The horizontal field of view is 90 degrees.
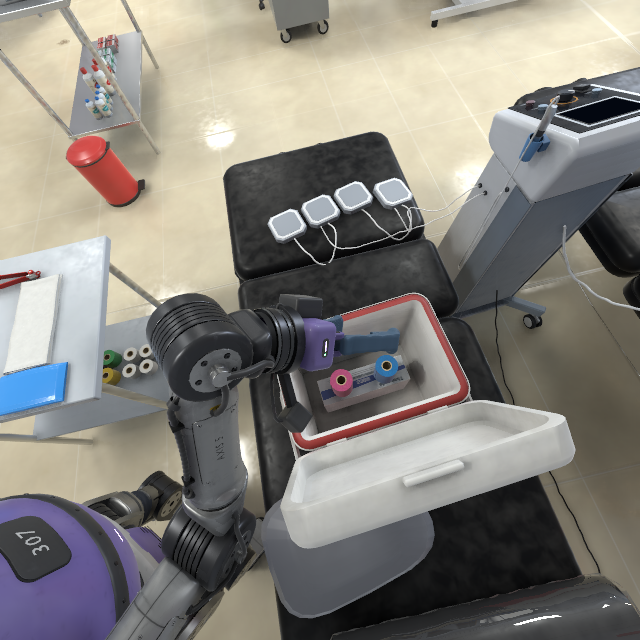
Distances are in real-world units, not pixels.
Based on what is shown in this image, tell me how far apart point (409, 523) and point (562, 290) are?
156.8cm

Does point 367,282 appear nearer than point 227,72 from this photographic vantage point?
Yes

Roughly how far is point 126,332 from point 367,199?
1219 millimetres

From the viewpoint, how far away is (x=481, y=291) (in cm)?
138.1

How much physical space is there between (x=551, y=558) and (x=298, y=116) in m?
2.785

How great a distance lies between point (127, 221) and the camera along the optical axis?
7.166 feet

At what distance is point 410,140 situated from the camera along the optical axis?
7.304 feet

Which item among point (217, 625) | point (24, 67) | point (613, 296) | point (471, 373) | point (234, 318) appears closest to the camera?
point (234, 318)

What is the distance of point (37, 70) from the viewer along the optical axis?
305.9 cm

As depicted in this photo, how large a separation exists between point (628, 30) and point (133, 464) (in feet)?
14.662

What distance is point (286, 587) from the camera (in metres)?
0.712

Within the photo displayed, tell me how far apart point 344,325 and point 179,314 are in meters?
0.508

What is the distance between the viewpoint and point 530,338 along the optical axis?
1.610 metres

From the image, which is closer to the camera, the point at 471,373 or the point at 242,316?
the point at 242,316

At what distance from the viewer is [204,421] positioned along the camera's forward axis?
0.284m

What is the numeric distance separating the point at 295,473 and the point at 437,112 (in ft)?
8.697

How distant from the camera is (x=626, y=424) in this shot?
142.0 centimetres

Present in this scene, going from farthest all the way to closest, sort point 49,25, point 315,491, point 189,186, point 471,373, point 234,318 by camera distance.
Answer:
point 49,25
point 189,186
point 471,373
point 315,491
point 234,318

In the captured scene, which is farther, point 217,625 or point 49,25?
point 49,25

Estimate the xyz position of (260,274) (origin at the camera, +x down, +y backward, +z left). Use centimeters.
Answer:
(-16.6, -117.0, 21.7)

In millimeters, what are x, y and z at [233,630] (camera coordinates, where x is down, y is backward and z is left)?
(1228, -1271, 342)

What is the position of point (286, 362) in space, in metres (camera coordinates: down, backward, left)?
(0.040, -0.302, 0.031)

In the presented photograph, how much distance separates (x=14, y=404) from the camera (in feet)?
2.799
